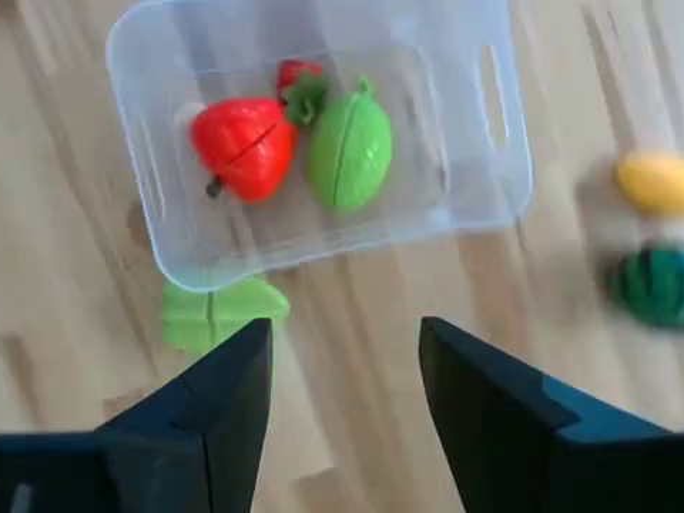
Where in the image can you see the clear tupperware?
[314, 143]

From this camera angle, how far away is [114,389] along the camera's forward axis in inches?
11.49

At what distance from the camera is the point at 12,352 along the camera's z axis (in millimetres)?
278

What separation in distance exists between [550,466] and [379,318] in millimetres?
263

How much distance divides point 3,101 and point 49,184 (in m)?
0.06

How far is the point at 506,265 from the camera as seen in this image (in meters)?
0.34

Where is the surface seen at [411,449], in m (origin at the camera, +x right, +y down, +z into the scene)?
(0.049, 0.138, 0.334)

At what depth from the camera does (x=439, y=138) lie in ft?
1.05

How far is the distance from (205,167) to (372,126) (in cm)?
10.1

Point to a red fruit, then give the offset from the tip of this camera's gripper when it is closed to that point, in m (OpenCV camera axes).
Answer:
(242, 147), offset (-0.057, -0.080, 0.145)

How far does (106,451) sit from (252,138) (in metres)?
0.24

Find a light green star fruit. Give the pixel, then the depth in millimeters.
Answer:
[217,314], 274 millimeters

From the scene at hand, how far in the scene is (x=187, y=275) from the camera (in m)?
0.29

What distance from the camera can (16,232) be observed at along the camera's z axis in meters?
0.27

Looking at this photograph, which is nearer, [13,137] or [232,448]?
[232,448]

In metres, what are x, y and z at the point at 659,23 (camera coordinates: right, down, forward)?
(0.222, -0.164, 0.344)

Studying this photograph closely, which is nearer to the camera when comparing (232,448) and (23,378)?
(232,448)

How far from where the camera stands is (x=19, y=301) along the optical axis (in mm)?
276

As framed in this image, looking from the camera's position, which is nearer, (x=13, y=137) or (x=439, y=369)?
(x=439, y=369)

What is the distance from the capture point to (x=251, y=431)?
0.268 feet
